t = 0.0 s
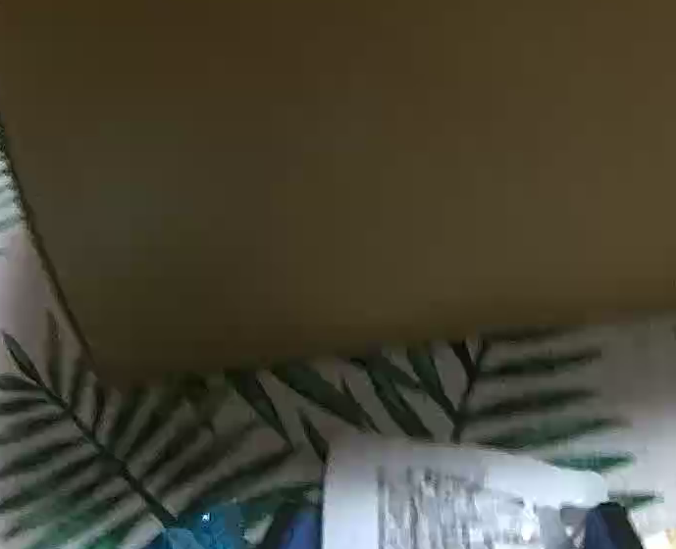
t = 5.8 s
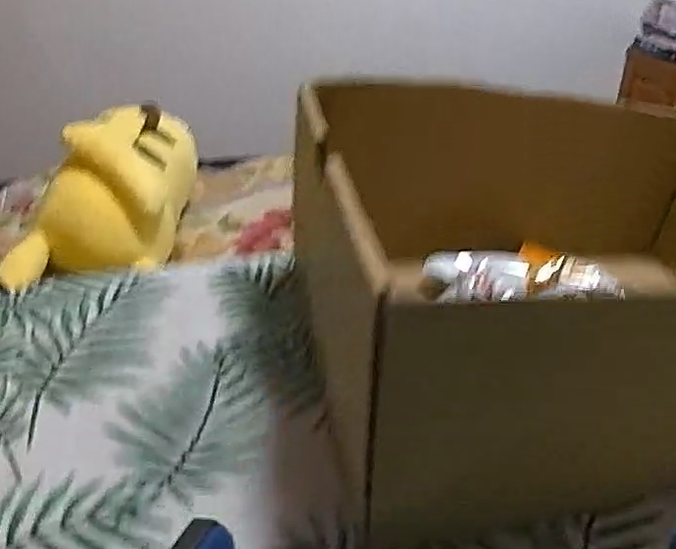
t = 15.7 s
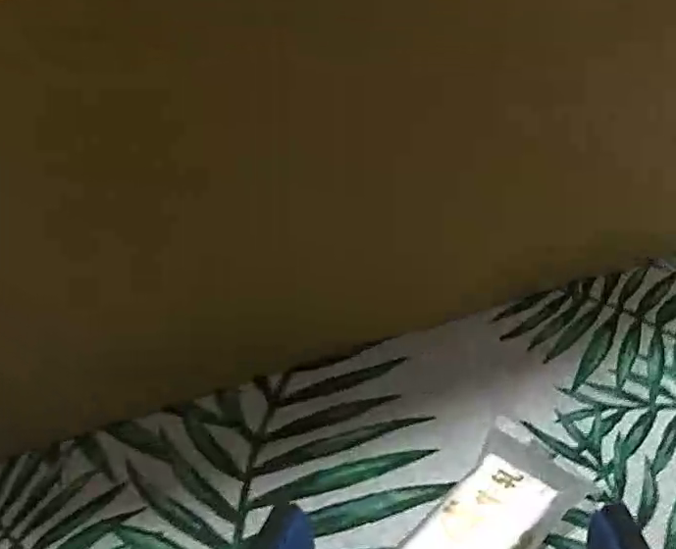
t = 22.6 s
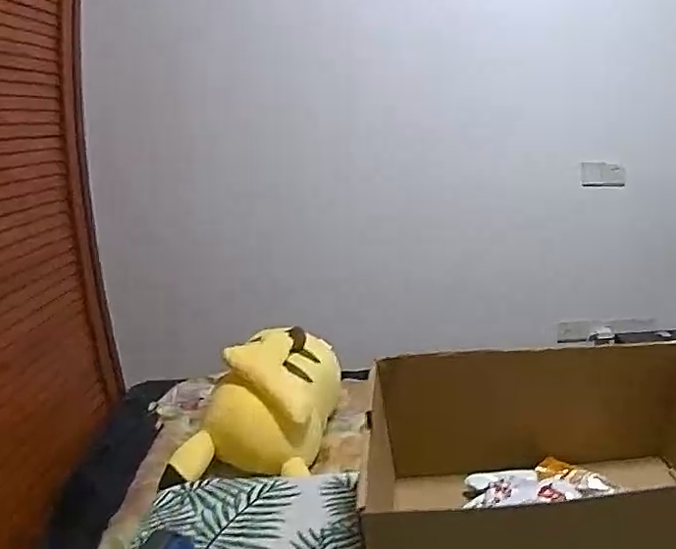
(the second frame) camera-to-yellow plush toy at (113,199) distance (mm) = 820
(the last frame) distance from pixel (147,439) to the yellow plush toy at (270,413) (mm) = 303
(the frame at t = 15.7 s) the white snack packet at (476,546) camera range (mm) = 117
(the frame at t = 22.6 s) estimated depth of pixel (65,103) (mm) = 1128
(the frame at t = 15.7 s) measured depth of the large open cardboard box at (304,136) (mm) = 134
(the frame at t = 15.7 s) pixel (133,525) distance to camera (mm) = 144
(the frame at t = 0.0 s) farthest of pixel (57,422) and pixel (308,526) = pixel (57,422)
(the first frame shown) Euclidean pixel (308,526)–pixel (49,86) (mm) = 93
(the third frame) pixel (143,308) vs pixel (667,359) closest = pixel (143,308)
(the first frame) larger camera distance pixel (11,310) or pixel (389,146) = pixel (11,310)
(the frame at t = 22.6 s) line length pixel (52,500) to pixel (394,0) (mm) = 1851
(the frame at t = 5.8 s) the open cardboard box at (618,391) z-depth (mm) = 184
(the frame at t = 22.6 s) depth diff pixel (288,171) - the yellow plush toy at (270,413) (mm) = 1113
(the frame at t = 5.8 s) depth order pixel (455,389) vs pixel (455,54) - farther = pixel (455,54)
